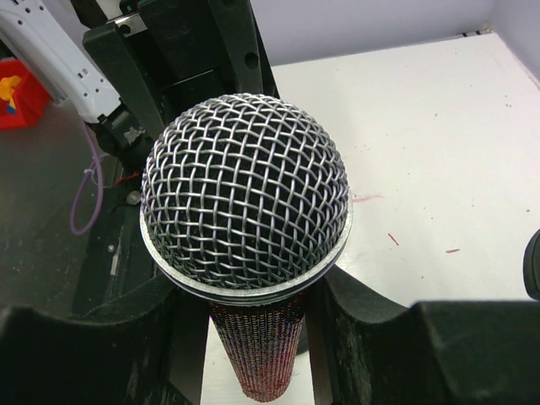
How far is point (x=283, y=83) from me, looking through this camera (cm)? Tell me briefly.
In this image, the depth of point (x=283, y=83) is roughly 73.3 cm.
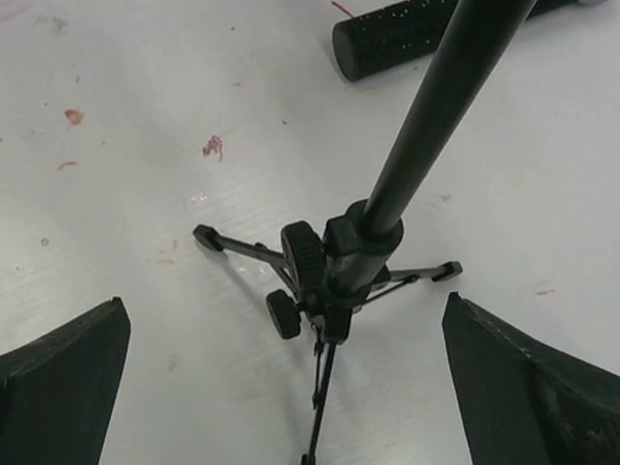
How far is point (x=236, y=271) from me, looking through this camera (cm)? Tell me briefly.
In this image, the depth of point (x=236, y=271) is roughly 33.4 cm.
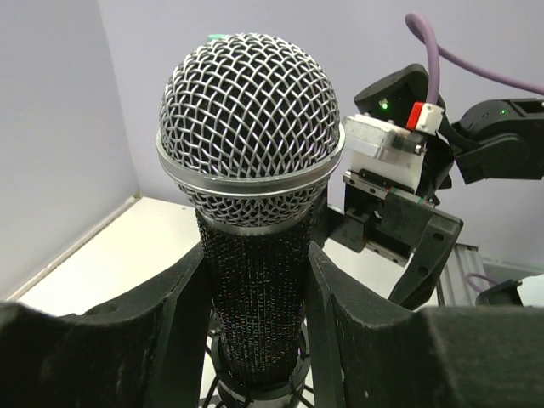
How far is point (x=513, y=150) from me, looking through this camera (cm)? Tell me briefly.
In this image, the depth of point (x=513, y=150) is roughly 27.9 cm.
